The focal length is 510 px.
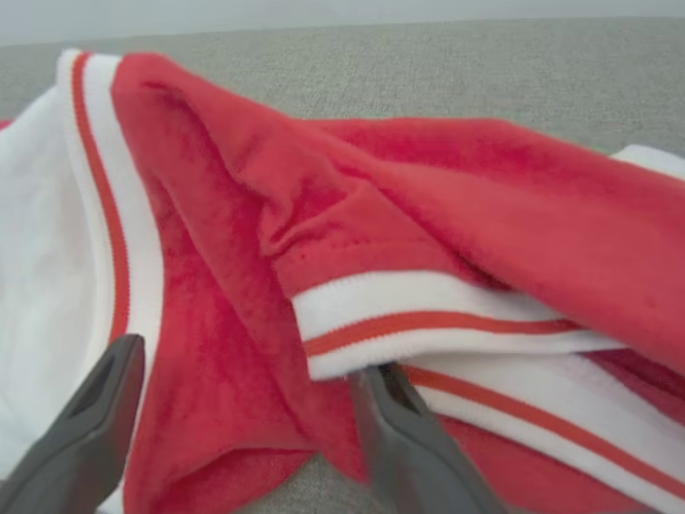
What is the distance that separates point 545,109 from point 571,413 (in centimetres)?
14.2

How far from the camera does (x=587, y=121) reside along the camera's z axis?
0.699ft

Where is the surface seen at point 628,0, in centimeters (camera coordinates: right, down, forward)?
(21.5, -19.3, 44.4)

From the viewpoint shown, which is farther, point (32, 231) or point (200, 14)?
point (200, 14)

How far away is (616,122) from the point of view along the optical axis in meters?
0.211

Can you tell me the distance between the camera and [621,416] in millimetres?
117

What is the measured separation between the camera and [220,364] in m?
0.112

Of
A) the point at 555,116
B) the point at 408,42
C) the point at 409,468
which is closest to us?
the point at 409,468

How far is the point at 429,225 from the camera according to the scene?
0.371 ft

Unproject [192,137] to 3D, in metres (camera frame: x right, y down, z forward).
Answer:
(-0.031, -0.025, 0.104)

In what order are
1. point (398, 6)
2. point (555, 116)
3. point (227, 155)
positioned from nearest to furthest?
point (227, 155) < point (555, 116) < point (398, 6)

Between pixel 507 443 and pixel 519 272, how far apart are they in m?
0.042

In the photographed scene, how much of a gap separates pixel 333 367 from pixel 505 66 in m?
0.200

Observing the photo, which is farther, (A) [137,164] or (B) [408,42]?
(B) [408,42]

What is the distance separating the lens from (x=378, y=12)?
476 mm

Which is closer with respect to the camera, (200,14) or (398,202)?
(398,202)

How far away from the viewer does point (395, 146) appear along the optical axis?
14.4 cm

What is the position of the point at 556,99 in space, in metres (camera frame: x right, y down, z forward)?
(0.084, -0.062, 0.226)

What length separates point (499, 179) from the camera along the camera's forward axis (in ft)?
0.469

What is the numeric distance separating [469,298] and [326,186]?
37mm

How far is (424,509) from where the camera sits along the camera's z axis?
7.0cm

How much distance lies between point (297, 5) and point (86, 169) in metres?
0.427
